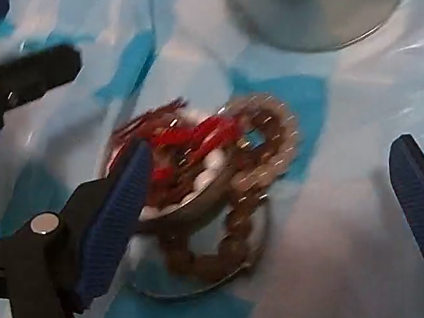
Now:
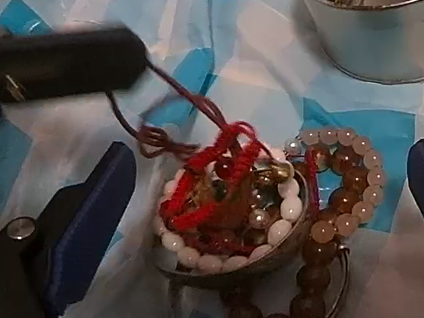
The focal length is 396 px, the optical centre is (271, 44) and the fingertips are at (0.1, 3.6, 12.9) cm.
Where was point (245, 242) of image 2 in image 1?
[179, 193]
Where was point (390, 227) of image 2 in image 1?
[305, 178]
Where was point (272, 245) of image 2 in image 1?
[196, 192]
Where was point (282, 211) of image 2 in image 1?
[207, 163]
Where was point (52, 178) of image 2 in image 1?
[20, 157]
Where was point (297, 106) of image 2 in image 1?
[226, 77]
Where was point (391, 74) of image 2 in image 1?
[312, 45]
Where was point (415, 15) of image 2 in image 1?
out of view
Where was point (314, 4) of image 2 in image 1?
out of view
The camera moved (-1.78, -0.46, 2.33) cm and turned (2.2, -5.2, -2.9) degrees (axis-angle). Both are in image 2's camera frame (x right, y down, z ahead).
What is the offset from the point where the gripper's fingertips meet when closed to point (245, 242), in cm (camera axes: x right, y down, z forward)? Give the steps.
Same point in image 1: (179, 193)
Lens distortion: too large to triangulate
Depth ≈ 12.2 cm
Right of the camera ≈ -0.9 cm
Down from the camera ≈ 6.7 cm
Offset = (right, down, depth) − fingertips = (-0.9, 6.7, 12.2) − (0.1, 3.6, 12.9) = (-1.0, 3.1, -0.7) cm
Between the fingers? no
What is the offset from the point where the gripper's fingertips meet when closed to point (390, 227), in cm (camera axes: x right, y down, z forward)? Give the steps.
Same point in image 1: (305, 178)
Lens distortion: too large to triangulate
Depth ≈ 12.7 cm
Right of the camera ≈ 4.3 cm
Down from the camera ≈ 6.6 cm
Offset = (right, down, depth) − fingertips = (4.3, 6.6, 12.7) − (0.1, 3.6, 12.9) = (4.2, 3.0, -0.2) cm
Between the fingers? no
